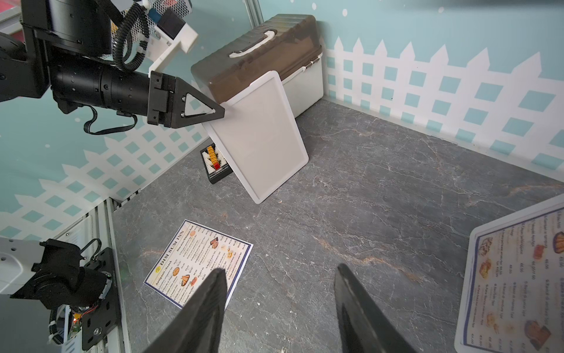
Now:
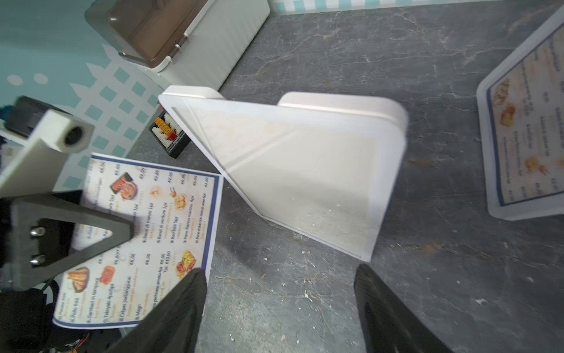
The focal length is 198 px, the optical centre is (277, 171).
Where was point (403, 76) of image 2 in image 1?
[414, 194]
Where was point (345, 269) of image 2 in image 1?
[320, 342]
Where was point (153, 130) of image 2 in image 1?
[203, 154]
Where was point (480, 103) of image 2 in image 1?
[470, 245]
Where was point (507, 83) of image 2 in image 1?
[491, 241]
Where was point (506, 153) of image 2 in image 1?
[477, 300]
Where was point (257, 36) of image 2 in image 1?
[307, 111]
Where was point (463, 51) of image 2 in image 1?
[468, 194]
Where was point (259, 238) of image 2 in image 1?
[259, 283]
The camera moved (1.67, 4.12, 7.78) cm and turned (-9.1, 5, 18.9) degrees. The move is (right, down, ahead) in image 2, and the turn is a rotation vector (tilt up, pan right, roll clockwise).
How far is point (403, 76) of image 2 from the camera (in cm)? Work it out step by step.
Same point in image 1: (414, 194)
Lens distortion: small, but non-square pixels can throw off triangulation
Estimated depth ≈ 31.8 cm
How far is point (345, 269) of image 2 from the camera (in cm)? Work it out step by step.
Same point in image 1: (320, 342)
Lens distortion: small, but non-square pixels can throw off triangulation
Estimated depth ≈ 25.1 cm
